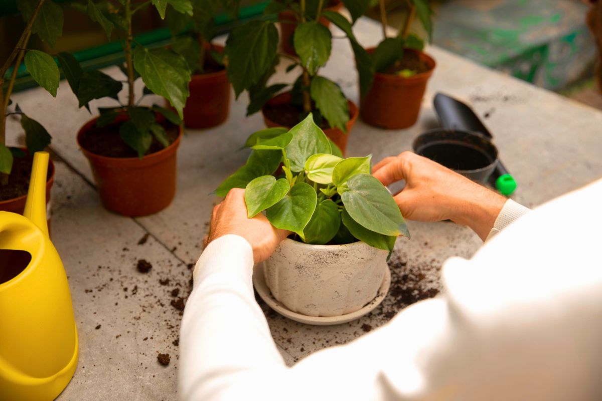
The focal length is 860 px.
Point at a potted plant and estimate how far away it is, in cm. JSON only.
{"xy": [318, 219], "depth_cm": 96.5}
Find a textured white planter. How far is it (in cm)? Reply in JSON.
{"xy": [325, 276], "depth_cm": 99.9}
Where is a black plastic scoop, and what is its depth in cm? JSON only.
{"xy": [471, 123], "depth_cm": 145.1}
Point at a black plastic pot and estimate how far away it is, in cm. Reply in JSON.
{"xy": [459, 152], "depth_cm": 129.9}
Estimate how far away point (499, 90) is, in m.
1.677
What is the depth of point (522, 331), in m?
0.671
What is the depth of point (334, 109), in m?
1.257
